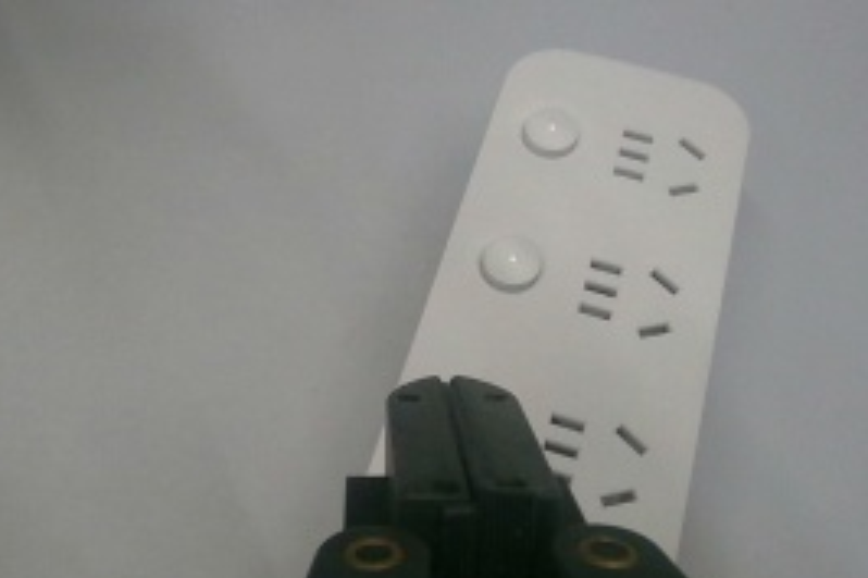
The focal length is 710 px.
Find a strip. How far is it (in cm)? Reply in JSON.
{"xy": [602, 210], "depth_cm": 17.9}
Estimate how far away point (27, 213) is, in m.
0.217
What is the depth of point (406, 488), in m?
0.076
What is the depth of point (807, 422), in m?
0.191
